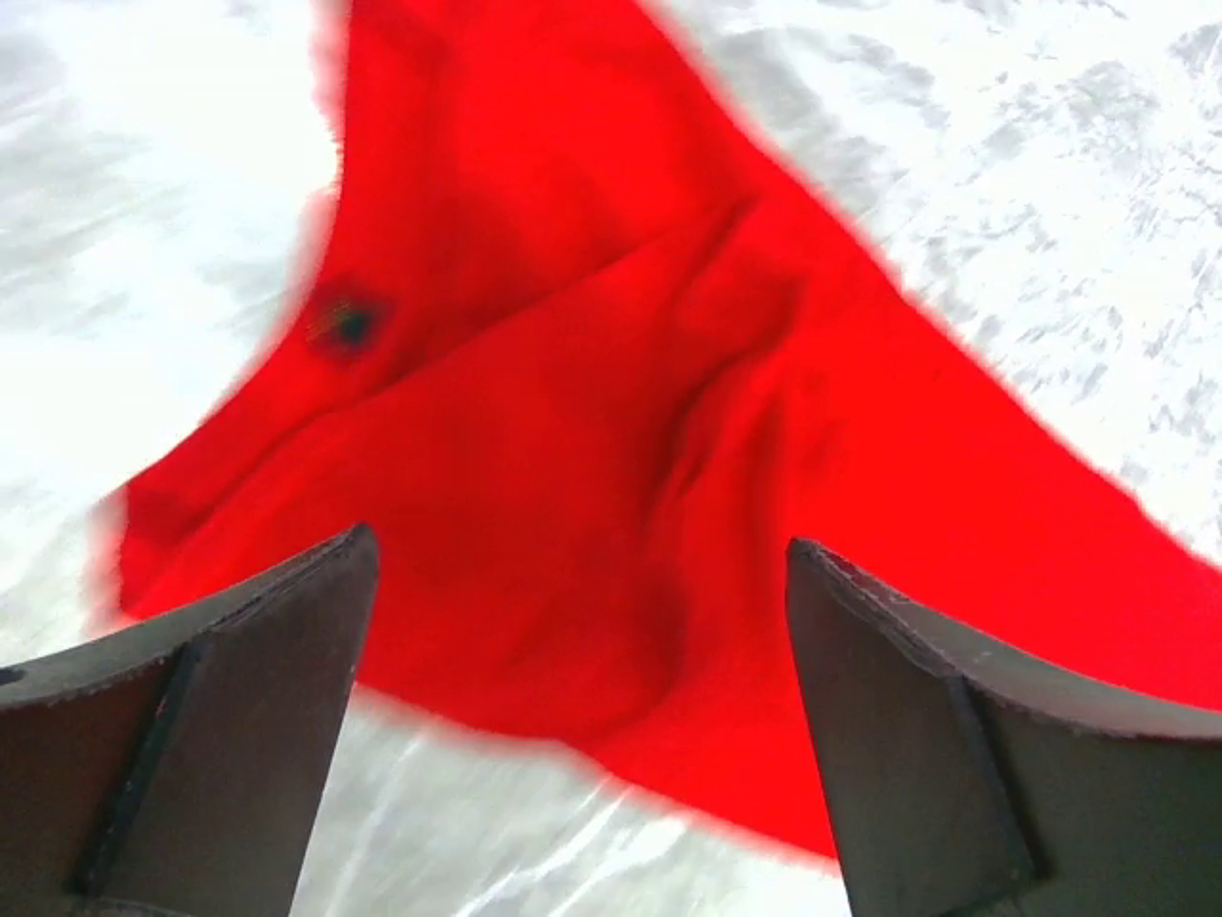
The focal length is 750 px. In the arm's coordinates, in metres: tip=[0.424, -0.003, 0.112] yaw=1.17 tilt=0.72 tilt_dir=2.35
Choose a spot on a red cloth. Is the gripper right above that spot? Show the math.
Red cloth: pixel (638, 371)
Spot straight below the gripper: (498, 454)
Offset right in the image ~ 0.045 m
Offset up in the image ~ 0.025 m
Image right, in the arm's axes = (cos(yaw), sin(yaw)) = (cos(1.17), sin(1.17)) = (0.390, 0.921)
Image up, in the arm's axes = (-sin(yaw), cos(yaw)) = (-0.921, 0.390)
Move = offset right * image right + offset up * image up = 0.045 * (0.390, 0.921) + 0.025 * (-0.921, 0.390) = (-0.005, 0.051) m
New position = tip + move = (0.424, -0.003) + (-0.005, 0.051) = (0.419, 0.048) m
Distance to move = sqrt((-0.005)**2 + 0.051**2) = 0.051 m
Lined up (within 0.02 m)? 0.051 >= 0.02, so no
